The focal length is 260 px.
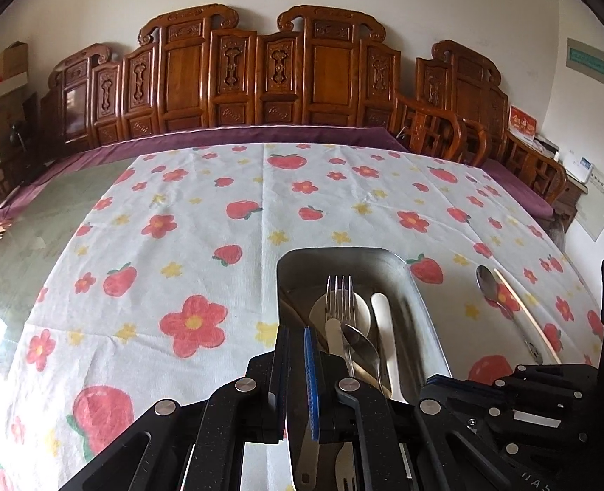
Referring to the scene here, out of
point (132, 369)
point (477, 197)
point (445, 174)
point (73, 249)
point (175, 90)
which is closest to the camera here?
point (132, 369)

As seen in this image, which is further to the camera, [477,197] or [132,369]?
[477,197]

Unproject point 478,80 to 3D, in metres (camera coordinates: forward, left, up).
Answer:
(1.026, -1.012, 0.983)

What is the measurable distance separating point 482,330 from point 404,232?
0.18m

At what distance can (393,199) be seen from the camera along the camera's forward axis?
0.43 meters

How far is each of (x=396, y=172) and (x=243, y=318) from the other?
1.480ft

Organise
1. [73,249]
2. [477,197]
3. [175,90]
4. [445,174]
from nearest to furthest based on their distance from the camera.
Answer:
[73,249], [477,197], [445,174], [175,90]

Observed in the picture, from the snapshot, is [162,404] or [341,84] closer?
[162,404]

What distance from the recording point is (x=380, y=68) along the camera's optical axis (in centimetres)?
103.1

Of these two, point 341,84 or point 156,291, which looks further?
point 341,84

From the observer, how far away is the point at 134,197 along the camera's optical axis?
39.9cm

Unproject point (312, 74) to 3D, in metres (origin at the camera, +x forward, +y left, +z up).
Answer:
(1.034, -0.053, 0.807)

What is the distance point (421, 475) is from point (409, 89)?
149.7cm

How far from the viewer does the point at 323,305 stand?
0.738 ft

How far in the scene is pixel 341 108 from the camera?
1.12 metres

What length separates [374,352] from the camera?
7.43 inches

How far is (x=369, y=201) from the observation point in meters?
0.42

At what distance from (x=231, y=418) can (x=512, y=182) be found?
1.39 metres

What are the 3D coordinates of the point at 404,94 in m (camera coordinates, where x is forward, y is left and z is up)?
(1.136, -0.538, 0.810)

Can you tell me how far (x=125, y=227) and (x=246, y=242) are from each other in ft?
0.67

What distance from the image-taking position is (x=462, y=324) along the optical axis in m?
0.24

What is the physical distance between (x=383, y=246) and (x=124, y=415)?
0.35 m

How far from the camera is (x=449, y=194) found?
48.1cm
